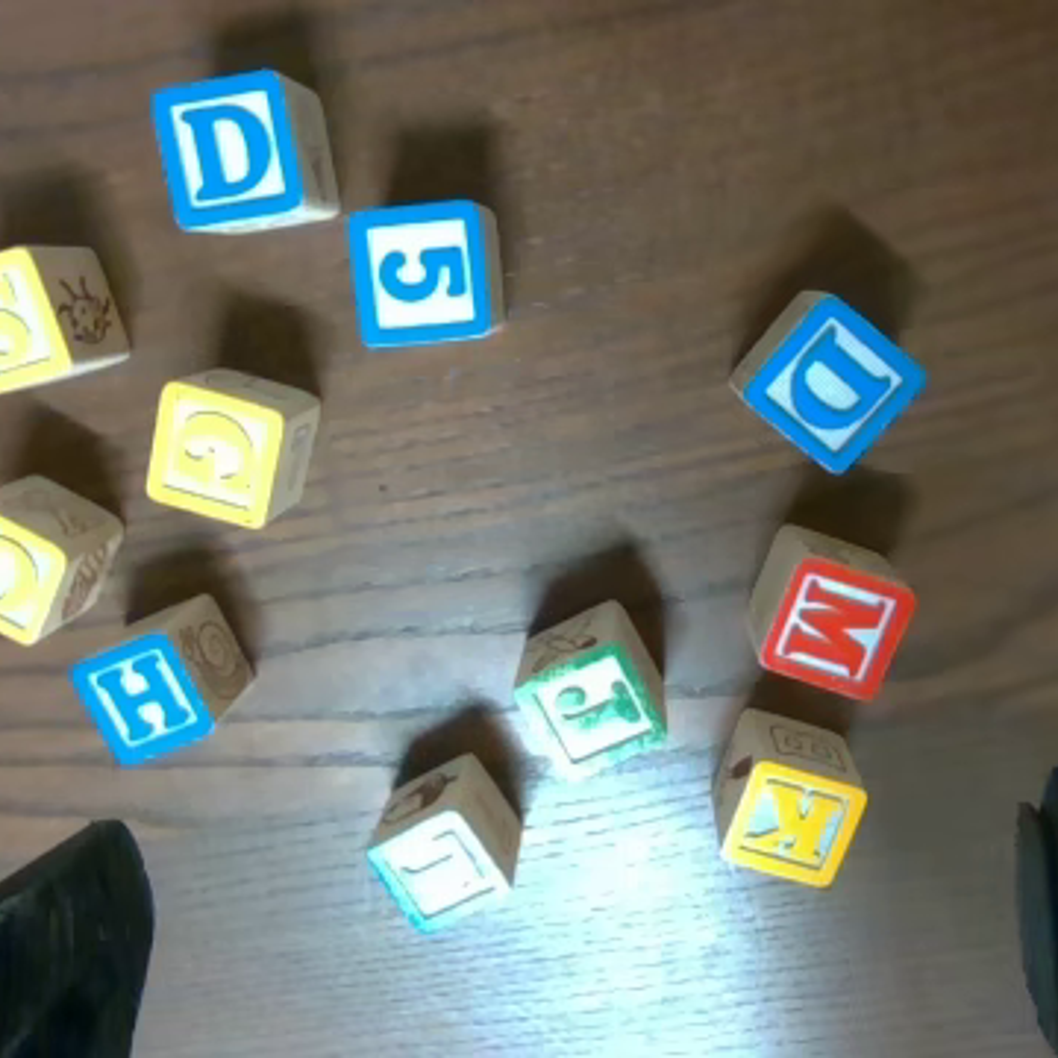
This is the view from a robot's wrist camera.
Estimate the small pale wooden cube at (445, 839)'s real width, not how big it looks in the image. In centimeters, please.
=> approximately 4.0 centimeters
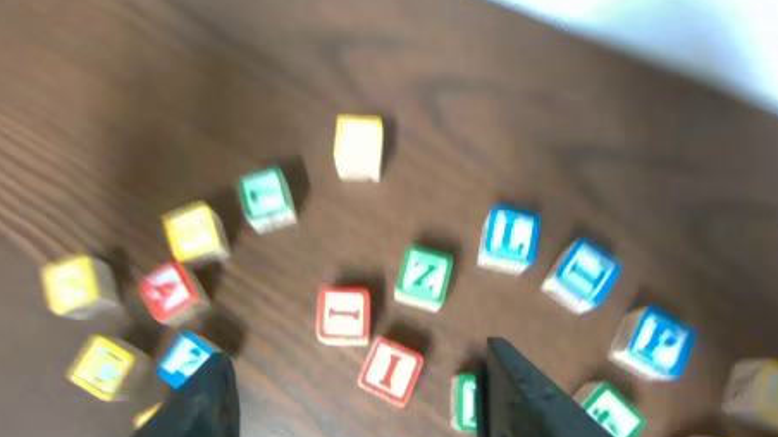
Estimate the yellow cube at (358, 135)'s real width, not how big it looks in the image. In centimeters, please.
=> approximately 3.2 centimeters
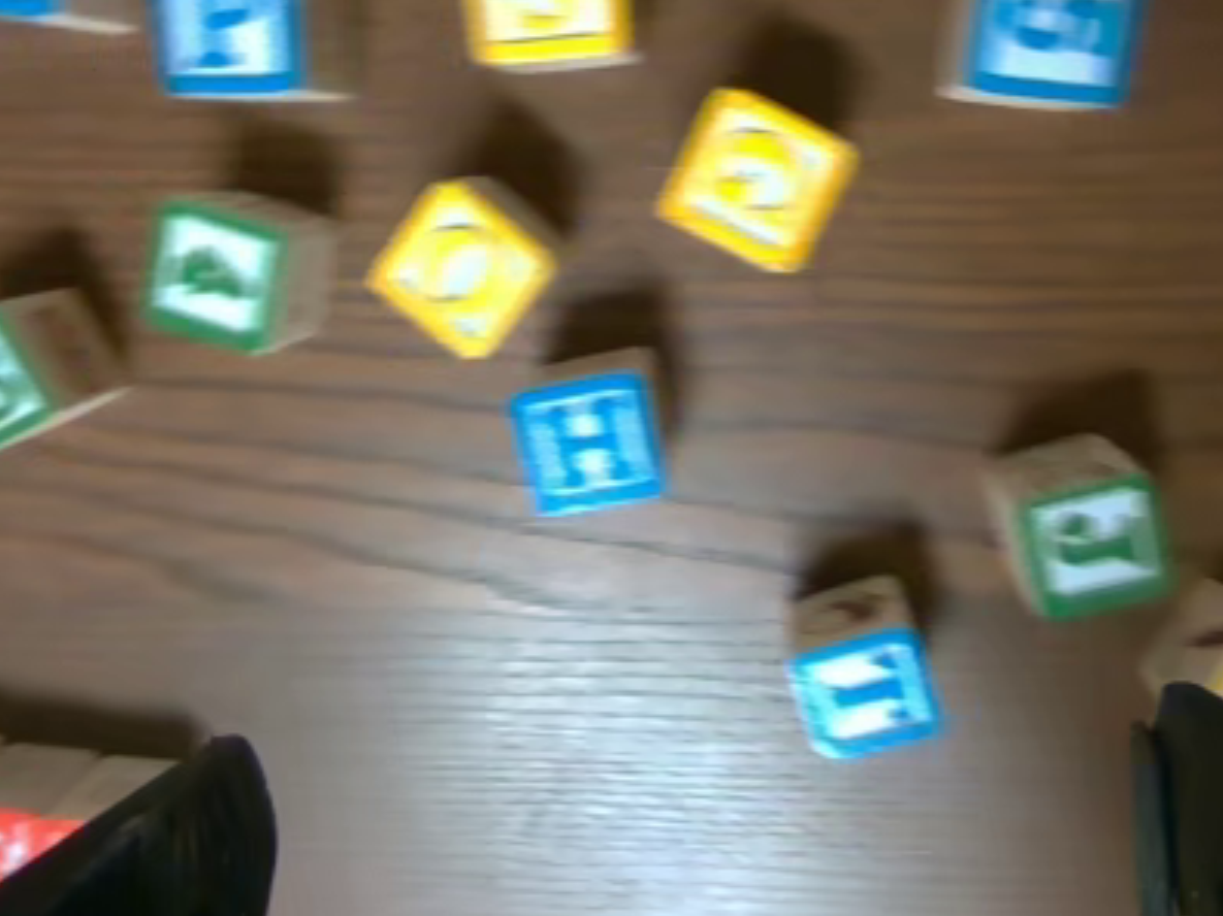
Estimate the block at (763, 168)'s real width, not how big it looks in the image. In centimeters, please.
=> approximately 3.3 centimeters
